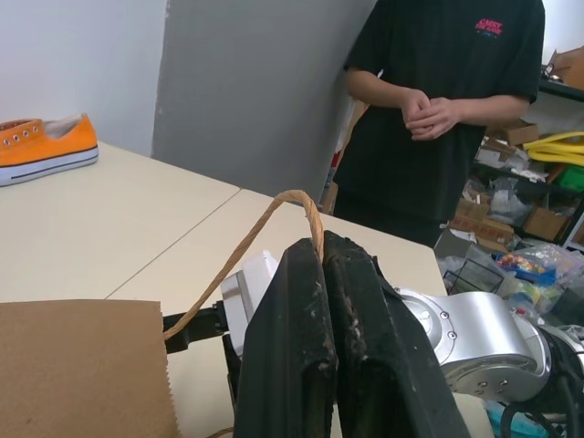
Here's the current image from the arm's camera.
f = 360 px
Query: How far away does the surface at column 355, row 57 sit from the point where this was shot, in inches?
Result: About 36.7 in.
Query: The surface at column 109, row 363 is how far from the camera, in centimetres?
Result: Estimated at 13.4 cm.
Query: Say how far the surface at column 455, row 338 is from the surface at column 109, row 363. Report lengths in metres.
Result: I'd say 0.192 m.
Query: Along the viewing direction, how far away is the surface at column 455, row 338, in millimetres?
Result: The camera is 222 mm from the surface at column 455, row 338.
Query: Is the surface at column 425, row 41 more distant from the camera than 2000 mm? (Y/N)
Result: N.
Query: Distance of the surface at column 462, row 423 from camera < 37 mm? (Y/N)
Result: N.
